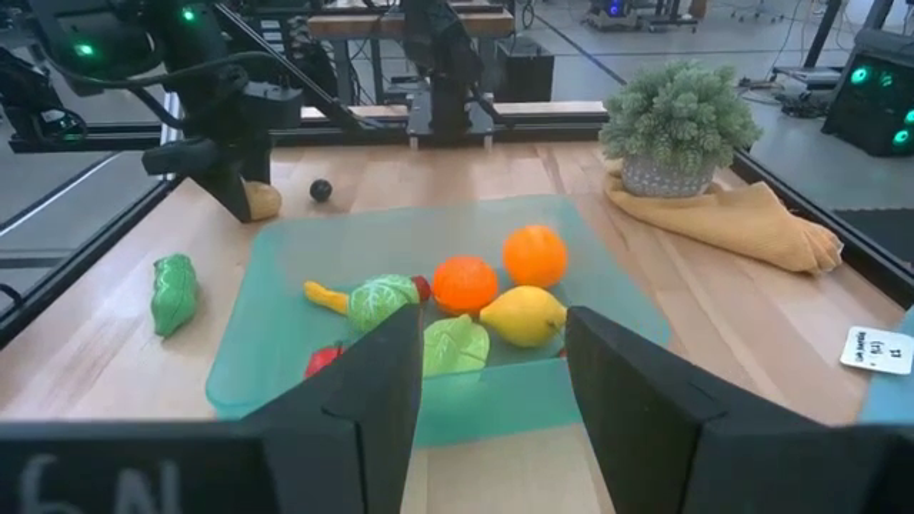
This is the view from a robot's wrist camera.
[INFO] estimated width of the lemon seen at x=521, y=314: 4.7 cm
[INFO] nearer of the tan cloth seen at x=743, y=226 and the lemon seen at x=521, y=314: the lemon
